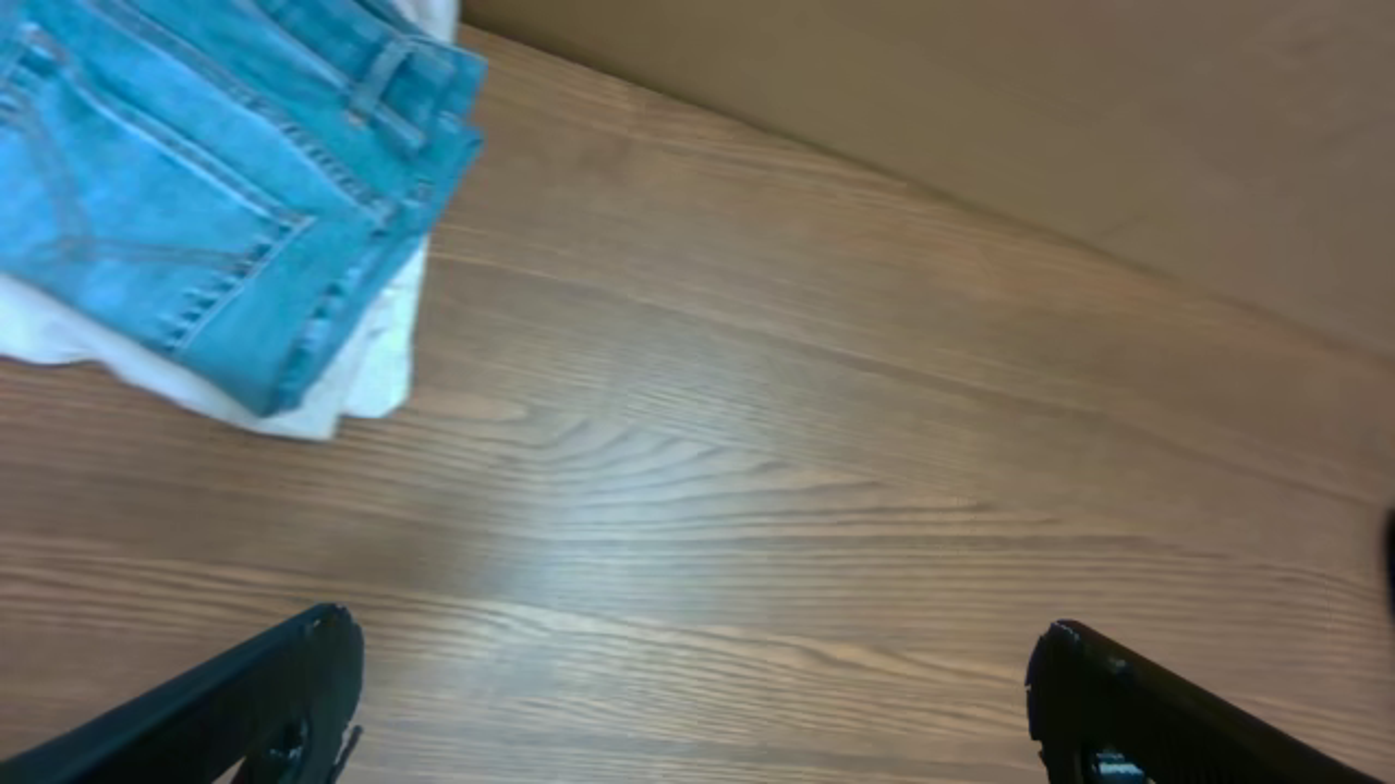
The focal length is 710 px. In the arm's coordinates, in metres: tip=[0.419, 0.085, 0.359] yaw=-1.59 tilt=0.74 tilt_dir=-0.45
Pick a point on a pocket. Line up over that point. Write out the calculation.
Pocket: at (142, 229)
Where the gripper would land: (483, 564)
Gap right in the image ≈ -0.170 m
Gap up in the image ≈ 0.155 m
Image right, in the arm's axes = (cos(yaw), sin(yaw)) = (cos(-1.59), sin(-1.59)) = (-0.019, -1.000)
Image up, in the arm's axes = (-sin(yaw), cos(yaw)) = (1.000, -0.019)
Move = gap right × image right + gap up × image up = -0.170 × (-0.019, -1.000) + 0.155 × (1.000, -0.019) = (0.158, 0.167) m
Goal = tip + move = (0.419, 0.085) + (0.158, 0.167) = (0.577, 0.252) m
Distance to move = √(0.158² + 0.167²) = 0.230 m
Lined up before moving (within 0.02 m)? 0.230 ≥ 0.02, so no
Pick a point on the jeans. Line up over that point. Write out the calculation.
Jeans: at (240, 142)
Where the gripper would land: (483, 564)
Gap right in the image ≈ -0.137 m
Gap up in the image ≈ 0.206 m
Image right, in the arm's axes = (cos(yaw), sin(yaw)) = (cos(-1.59), sin(-1.59)) = (-0.019, -1.000)
Image up, in the arm's axes = (-sin(yaw), cos(yaw)) = (1.000, -0.019)
Move = gap right × image right + gap up × image up = -0.137 × (-0.019, -1.000) + 0.206 × (1.000, -0.019) = (0.209, 0.133) m
Goal = tip + move = (0.419, 0.085) + (0.209, 0.133) = (0.628, 0.218) m
Distance to move = √(0.209² + 0.133²) = 0.248 m
Lined up before moving (within 0.02 m)? 0.248 ≥ 0.02, so no
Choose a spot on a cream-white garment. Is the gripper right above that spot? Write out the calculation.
Cream-white garment: at (51, 336)
Where the gripper would land: (483, 564)
Gap right in the image ≈ -0.219 m
Gap up in the image ≈ 0.113 m
Image right, in the arm's axes = (cos(yaw), sin(yaw)) = (cos(-1.59), sin(-1.59)) = (-0.019, -1.000)
Image up, in the arm's axes = (-sin(yaw), cos(yaw)) = (1.000, -0.019)
Move = gap right × image right + gap up × image up = -0.219 × (-0.019, -1.000) + 0.113 × (1.000, -0.019) = (0.117, 0.217) m
Goal = tip + move = (0.419, 0.085) + (0.117, 0.217) = (0.536, 0.302) m
Distance to move = √(0.117² + 0.217²) = 0.247 m
Lined up (within 0.02 m)? 0.247 ≥ 0.02, so no
